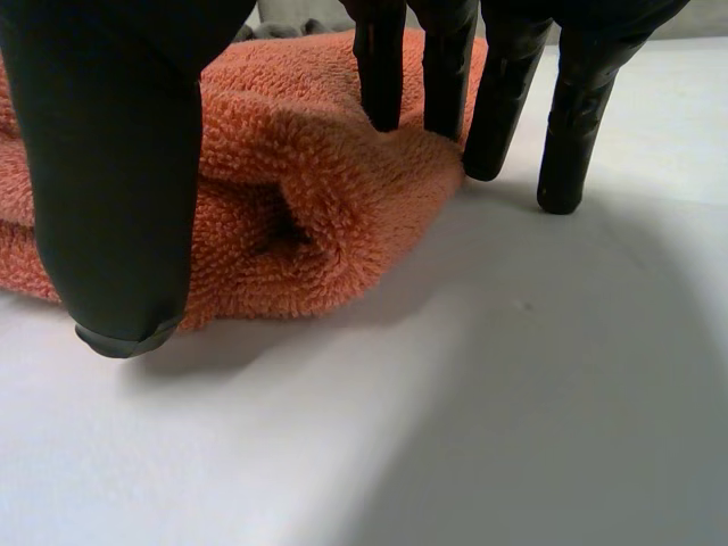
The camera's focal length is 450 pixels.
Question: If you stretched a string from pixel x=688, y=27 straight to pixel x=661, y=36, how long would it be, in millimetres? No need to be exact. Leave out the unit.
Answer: 27

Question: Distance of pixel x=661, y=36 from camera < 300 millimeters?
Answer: no

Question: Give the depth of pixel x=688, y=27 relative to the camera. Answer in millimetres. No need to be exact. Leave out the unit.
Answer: 526

